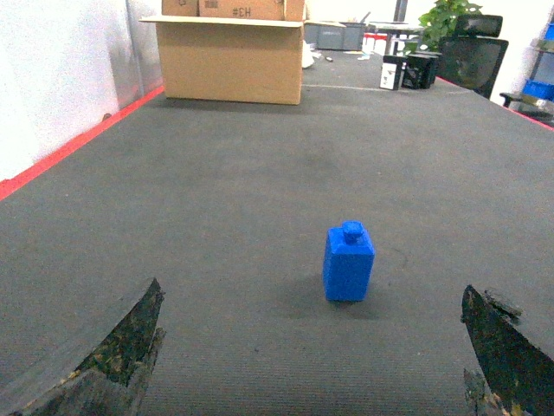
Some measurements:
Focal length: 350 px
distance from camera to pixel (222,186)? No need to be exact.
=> 25 in.
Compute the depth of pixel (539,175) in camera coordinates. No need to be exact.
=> 30 in.
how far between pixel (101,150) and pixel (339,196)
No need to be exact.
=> 21 in.
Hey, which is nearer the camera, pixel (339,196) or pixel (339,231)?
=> Pixel (339,231).
